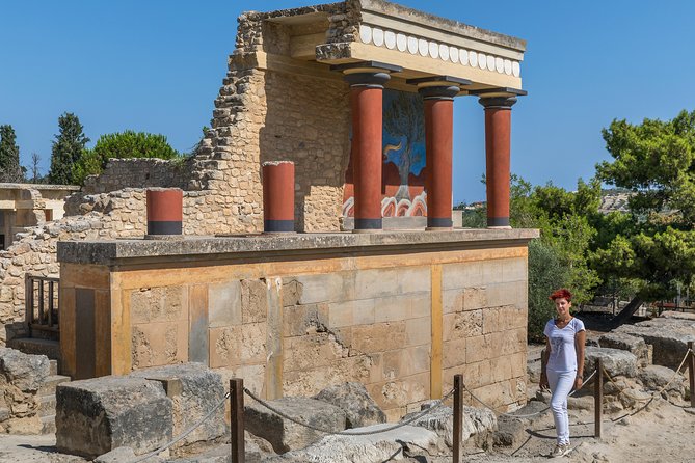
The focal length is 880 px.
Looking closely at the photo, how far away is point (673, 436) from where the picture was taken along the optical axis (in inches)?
416

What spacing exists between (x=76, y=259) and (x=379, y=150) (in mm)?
5918

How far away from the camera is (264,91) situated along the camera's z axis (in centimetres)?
1441

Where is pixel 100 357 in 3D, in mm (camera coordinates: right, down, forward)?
(-2407, 1229, 8602)

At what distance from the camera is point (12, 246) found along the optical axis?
11.4 metres

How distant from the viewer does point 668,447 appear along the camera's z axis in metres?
10.0

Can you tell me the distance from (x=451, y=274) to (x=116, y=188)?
693cm

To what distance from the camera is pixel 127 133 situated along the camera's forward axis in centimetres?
3503

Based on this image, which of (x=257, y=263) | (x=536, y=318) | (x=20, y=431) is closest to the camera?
(x=20, y=431)

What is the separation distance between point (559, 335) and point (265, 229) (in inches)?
152

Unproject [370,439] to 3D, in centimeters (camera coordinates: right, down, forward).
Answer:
(21, 191, 812)

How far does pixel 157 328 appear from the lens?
29.2 feet

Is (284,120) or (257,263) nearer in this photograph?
(257,263)

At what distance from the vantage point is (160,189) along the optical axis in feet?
31.3

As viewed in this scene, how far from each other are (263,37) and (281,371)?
20.3 ft

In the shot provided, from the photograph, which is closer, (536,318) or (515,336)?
(515,336)

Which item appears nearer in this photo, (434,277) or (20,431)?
(20,431)

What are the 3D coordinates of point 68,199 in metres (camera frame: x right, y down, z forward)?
(-4.80, -0.54, 15.19)

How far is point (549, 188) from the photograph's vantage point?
3114cm

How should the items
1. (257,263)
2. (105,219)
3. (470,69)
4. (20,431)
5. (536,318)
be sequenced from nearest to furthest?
(20,431) < (257,263) < (105,219) < (470,69) < (536,318)

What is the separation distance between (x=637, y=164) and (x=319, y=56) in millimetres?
16493

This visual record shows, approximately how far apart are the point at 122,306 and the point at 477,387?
6.98 meters

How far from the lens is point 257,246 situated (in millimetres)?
9938
